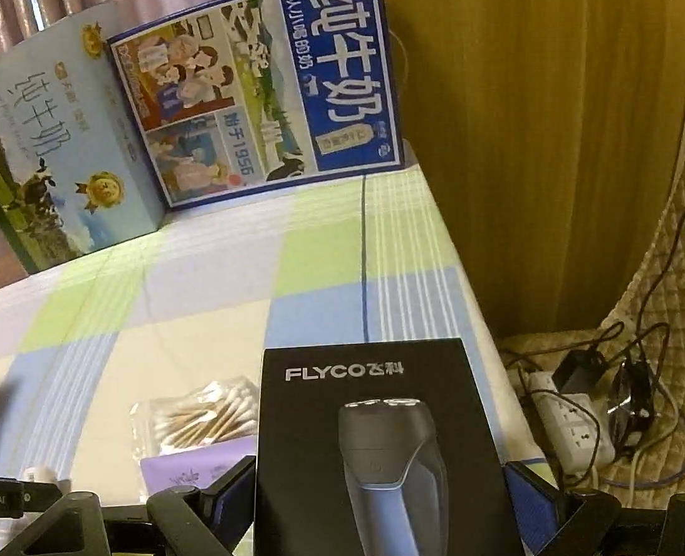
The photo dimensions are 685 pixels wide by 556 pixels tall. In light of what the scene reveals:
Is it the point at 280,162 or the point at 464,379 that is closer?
the point at 464,379

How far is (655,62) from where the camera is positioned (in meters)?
0.519

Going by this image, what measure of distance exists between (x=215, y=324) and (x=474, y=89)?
431 mm

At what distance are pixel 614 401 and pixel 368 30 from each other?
0.538 metres

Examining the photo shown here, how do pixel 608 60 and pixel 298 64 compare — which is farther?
pixel 608 60

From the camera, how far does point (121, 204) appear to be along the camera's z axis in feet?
1.585

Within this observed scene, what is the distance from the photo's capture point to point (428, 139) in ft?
1.950

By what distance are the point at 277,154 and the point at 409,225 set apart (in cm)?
17.6

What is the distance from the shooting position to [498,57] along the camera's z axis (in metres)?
0.525

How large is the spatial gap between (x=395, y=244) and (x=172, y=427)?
0.767 ft

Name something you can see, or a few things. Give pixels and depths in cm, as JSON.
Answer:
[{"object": "black FLYCO shaver box", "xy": [377, 459], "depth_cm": 12.2}]

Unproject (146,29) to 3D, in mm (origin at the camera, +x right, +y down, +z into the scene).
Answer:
(-203, -262, 401)

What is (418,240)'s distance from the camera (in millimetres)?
399

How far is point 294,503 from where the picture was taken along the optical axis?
11.4cm

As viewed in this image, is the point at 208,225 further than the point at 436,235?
Yes

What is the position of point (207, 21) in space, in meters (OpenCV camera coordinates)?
(-0.137, -0.259, 0.402)

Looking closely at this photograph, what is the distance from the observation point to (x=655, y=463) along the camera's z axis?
1.588 feet

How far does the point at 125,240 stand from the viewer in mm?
511
